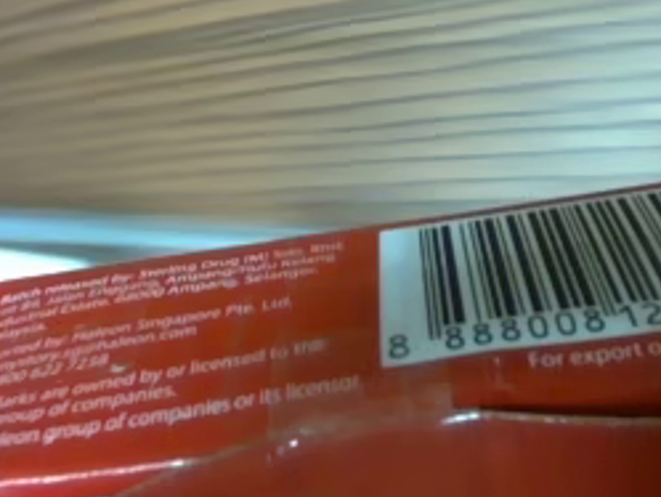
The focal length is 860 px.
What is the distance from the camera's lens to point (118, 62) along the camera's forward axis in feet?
1.259

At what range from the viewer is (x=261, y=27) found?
0.360 m

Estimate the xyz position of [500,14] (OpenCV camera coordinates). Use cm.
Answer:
(6.6, -9.0, 32.5)

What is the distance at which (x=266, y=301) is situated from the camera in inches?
2.89

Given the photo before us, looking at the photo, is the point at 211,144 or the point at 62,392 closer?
the point at 62,392

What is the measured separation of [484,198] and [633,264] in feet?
0.867

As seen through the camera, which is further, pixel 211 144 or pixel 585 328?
pixel 211 144

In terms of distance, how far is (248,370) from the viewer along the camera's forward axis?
6.5 centimetres

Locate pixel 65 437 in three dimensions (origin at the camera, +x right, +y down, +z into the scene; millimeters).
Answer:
(-19, 13, 64)

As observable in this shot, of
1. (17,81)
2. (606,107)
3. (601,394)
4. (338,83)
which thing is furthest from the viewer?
(17,81)

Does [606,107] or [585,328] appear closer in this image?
[585,328]

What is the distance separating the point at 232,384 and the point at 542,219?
0.031 meters

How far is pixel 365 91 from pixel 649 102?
0.110 meters

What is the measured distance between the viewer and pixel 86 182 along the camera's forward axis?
0.390m

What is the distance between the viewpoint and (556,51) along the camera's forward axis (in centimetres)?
31.8

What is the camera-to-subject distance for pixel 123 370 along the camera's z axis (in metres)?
0.069

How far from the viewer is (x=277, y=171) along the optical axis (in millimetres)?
358

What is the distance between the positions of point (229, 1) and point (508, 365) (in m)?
0.330

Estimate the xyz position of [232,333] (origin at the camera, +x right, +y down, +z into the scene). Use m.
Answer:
(-0.008, 0.007, 0.071)

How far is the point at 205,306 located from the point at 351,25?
11.35 inches

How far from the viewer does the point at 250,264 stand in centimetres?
8.0

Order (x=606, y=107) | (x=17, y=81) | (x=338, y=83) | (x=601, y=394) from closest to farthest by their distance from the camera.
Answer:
(x=601, y=394), (x=606, y=107), (x=338, y=83), (x=17, y=81)
